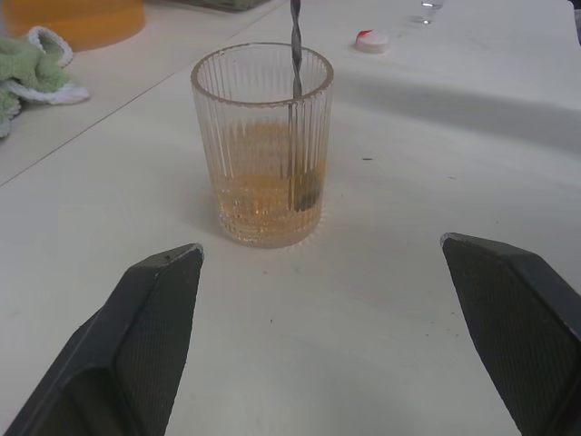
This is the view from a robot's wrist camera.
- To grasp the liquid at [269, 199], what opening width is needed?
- 62 mm
